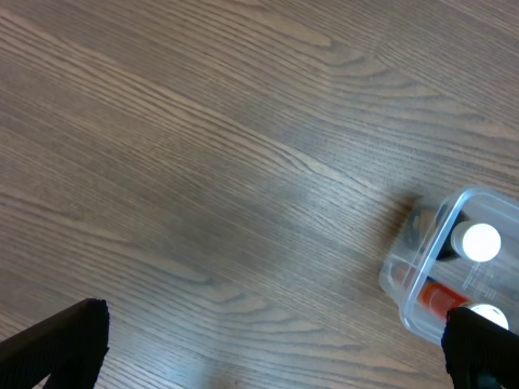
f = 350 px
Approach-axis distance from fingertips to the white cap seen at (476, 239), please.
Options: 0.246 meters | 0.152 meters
0.152 meters
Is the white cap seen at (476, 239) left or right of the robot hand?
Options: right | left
right
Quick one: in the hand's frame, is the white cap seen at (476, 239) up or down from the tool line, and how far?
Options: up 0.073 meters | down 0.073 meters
down 0.073 meters
